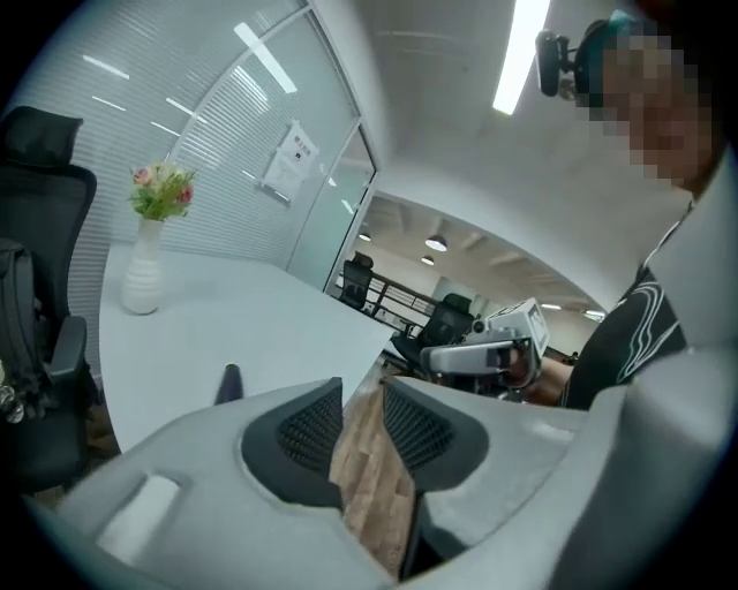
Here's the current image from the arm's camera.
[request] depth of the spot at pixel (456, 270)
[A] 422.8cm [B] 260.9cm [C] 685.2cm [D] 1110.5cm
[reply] A
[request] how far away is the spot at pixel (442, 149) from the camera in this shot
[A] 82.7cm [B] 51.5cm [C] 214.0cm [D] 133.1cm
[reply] C
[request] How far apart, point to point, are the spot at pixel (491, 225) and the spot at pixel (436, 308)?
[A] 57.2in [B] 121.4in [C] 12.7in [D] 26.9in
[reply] A
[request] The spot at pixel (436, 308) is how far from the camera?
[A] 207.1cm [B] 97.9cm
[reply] A
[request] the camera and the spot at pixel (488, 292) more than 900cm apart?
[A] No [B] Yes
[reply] A
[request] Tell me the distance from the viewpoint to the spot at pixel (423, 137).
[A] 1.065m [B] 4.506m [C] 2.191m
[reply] C
